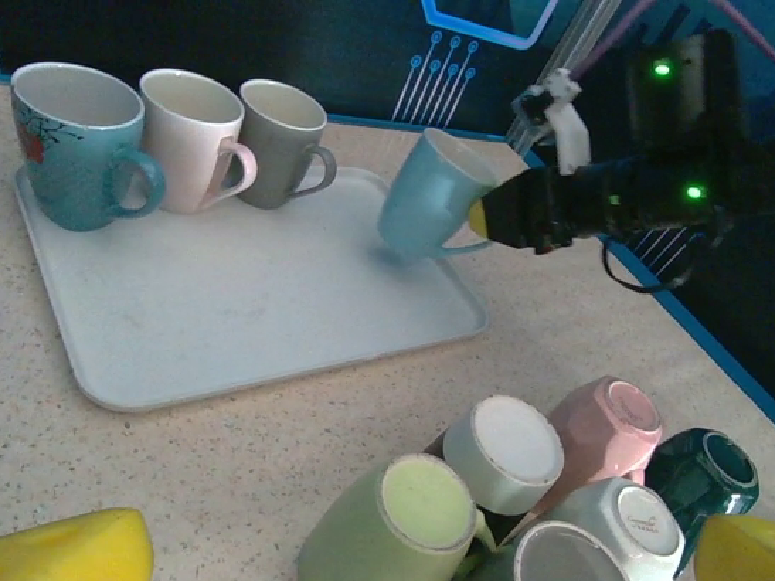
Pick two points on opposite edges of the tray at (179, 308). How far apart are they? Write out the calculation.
True size ≈ 38.5 cm
Edges: (47, 289), (469, 289)
Apparent size = 469 - 47 = 422 px
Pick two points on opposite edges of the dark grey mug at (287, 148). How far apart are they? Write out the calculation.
True size ≈ 10.9 cm
Edges: (287, 202), (288, 86)
Apparent size = sqrt((288 - 287)^2 + (202 - 86)^2) = 116 px
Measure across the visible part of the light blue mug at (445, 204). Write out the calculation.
True size ≈ 11.1 cm
Edges: (419, 258), (473, 150)
Apparent size = sqrt((473 - 419)^2 + (258 - 150)^2) = 121 px
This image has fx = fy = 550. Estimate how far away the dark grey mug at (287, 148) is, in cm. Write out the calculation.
Depth = focal length * true size / apparent size = 550 * 10.9 / 116 = 51.7 cm
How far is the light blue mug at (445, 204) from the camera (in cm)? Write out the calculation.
Depth = focal length * true size / apparent size = 550 * 11.1 / 121 = 50.5 cm
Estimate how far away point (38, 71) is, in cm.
38.6
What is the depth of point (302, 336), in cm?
46.4
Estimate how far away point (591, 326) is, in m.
0.672
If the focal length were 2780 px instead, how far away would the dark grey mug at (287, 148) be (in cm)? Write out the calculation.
Depth = focal length * true size / apparent size = 2780 * 10.9 / 116 = 261.2 cm
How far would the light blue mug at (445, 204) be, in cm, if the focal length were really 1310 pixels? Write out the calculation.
Depth = focal length * true size / apparent size = 1310 * 11.1 / 121 = 120.2 cm
